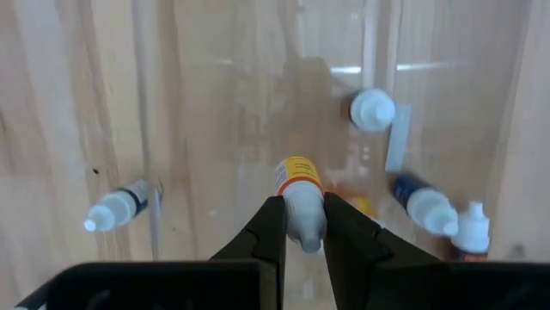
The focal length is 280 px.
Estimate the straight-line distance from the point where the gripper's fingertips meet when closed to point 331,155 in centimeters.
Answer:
6.0

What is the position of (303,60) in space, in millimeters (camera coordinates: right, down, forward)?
(15, -52, 150)

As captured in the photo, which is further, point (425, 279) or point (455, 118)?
point (455, 118)

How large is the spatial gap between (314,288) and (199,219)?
0.09 meters

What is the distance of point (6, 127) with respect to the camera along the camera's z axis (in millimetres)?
173

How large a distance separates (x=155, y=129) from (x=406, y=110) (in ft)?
0.47

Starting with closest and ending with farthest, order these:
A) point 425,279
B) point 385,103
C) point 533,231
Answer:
point 425,279 → point 385,103 → point 533,231

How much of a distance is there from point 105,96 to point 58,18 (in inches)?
1.88

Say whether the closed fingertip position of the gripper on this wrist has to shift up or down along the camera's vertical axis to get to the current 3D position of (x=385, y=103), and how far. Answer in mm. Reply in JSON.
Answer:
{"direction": "up", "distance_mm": 45}

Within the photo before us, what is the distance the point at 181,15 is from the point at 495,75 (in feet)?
0.56

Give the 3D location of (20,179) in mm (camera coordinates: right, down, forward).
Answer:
(-169, 15, 181)

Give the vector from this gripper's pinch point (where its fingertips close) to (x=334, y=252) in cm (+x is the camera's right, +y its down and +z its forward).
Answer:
(0.7, 1.1, -2.5)

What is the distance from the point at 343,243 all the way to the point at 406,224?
111 mm

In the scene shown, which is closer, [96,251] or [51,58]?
[51,58]

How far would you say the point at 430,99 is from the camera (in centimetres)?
15.1

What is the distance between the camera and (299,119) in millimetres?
157

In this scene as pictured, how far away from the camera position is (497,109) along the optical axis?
149mm

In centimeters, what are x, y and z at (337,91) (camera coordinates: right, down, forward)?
(3.4, -3.6, 15.3)

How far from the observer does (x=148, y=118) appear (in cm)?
16.3

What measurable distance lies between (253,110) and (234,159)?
31mm

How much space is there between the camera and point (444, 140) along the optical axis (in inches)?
6.19

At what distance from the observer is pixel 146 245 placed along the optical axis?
185mm

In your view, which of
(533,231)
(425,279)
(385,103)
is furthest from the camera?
(533,231)

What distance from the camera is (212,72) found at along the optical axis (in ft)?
0.51

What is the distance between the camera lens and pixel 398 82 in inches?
5.87

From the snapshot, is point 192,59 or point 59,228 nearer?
point 192,59

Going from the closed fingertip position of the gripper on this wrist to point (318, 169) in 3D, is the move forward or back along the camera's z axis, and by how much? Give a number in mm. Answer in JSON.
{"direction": "forward", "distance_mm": 55}
